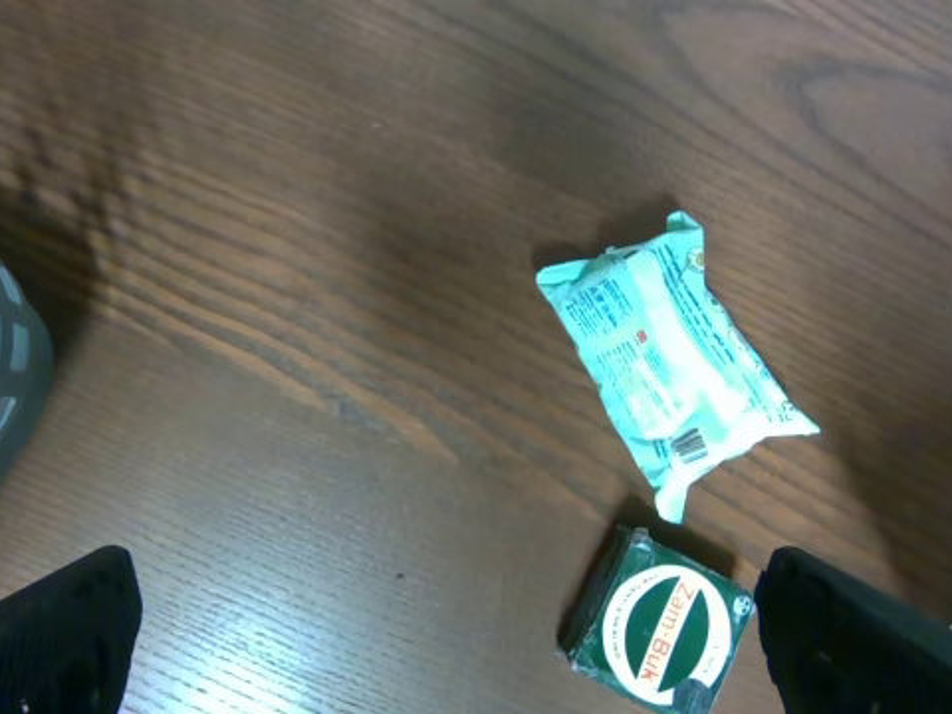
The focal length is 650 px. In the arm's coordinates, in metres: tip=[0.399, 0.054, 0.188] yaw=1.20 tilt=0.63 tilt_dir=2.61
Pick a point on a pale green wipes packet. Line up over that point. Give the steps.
Pale green wipes packet: at (697, 403)
Going straight down, the gripper lands at: (387, 504)
Gap right in the image: about 0.128 m
Gap up in the image: about 0.044 m
Image right, in the arm's axes = (cos(yaw), sin(yaw)) = (cos(1.20), sin(1.20)) = (0.362, 0.932)
Image up, in the arm's axes = (-sin(yaw), cos(yaw)) = (-0.932, 0.362)
Move = gap right * image right + gap up * image up = 0.128 * (0.362, 0.932) + 0.044 * (-0.932, 0.362) = (0.005, 0.135) m
Target = tip + move = (0.399, 0.054) + (0.005, 0.135) = (0.404, 0.189) m
Distance to move = sqrt(0.005^2 + 0.135^2) = 0.135 m
Lined up before moving (within 0.02 m)? 0.135 >= 0.02, so no
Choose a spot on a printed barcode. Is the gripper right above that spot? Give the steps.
Printed barcode: at (687, 445)
Going straight down, the gripper lands at: (387, 504)
Gap right in the image: about 0.125 m
Gap up in the image: about 0.027 m
Image right, in the arm's axes = (cos(yaw), sin(yaw)) = (cos(1.20), sin(1.20)) = (0.362, 0.932)
Image up, in the arm's axes = (-sin(yaw), cos(yaw)) = (-0.932, 0.362)
Move = gap right * image right + gap up * image up = 0.125 * (0.362, 0.932) + 0.027 * (-0.932, 0.362) = (0.020, 0.126) m
Target = tip + move = (0.399, 0.054) + (0.020, 0.126) = (0.419, 0.180) m
Distance to move = sqrt(0.020^2 + 0.126^2) = 0.128 m
Lined up (within 0.02 m)? 0.128 >= 0.02, so no
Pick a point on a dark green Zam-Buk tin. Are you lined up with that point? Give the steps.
Dark green Zam-Buk tin: at (651, 631)
Going straight down, the gripper lands at: (387, 504)
Gap right in the image: about 0.109 m
Gap up in the image: about -0.050 m
Image right, in the arm's axes = (cos(yaw), sin(yaw)) = (cos(1.20), sin(1.20)) = (0.362, 0.932)
Image up, in the arm's axes = (-sin(yaw), cos(yaw)) = (-0.932, 0.362)
Move = gap right * image right + gap up * image up = 0.109 * (0.362, 0.932) + (-0.050) * (-0.932, 0.362) = (0.086, 0.083) m
Target = tip + move = (0.399, 0.054) + (0.086, 0.083) = (0.485, 0.137) m
Distance to move = sqrt(0.086^2 + 0.083^2) = 0.120 m
Lined up (within 0.02 m)? 0.120 >= 0.02, so no
